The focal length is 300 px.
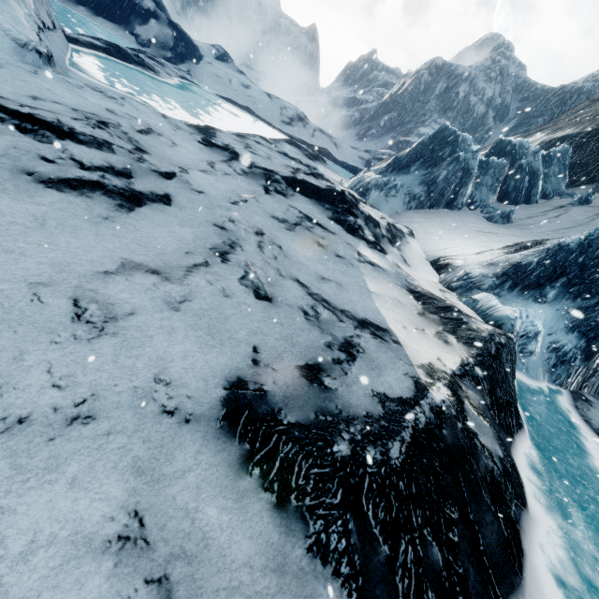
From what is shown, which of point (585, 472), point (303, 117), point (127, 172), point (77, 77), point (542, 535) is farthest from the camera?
point (303, 117)

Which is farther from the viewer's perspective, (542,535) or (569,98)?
(569,98)

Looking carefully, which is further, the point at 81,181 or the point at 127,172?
the point at 127,172

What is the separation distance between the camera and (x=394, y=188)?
22312 mm

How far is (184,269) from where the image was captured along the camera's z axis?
5.96 meters

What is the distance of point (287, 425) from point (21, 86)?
12.0 m

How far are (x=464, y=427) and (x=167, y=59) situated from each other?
45669 millimetres

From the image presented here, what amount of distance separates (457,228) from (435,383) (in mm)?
18206

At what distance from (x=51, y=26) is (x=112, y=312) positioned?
69.0 ft

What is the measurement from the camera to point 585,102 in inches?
1336

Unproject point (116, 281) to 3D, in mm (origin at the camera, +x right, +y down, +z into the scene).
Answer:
(-2974, -297, 4867)

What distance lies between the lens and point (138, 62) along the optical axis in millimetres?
23625

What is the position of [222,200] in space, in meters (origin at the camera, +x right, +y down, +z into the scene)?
(-2.45, -3.13, 9.51)

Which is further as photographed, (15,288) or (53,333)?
(15,288)

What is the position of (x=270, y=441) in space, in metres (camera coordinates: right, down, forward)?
(-0.37, 1.86, 3.93)

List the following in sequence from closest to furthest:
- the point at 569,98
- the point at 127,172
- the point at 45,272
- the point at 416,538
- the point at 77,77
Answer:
the point at 416,538, the point at 45,272, the point at 127,172, the point at 77,77, the point at 569,98

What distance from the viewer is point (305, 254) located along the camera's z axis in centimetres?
981

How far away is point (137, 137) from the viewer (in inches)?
394

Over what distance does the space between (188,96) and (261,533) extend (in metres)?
30.7

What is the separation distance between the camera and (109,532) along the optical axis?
2715mm

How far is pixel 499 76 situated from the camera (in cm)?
6053

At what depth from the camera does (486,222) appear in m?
22.5

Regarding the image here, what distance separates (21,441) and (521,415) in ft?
37.0
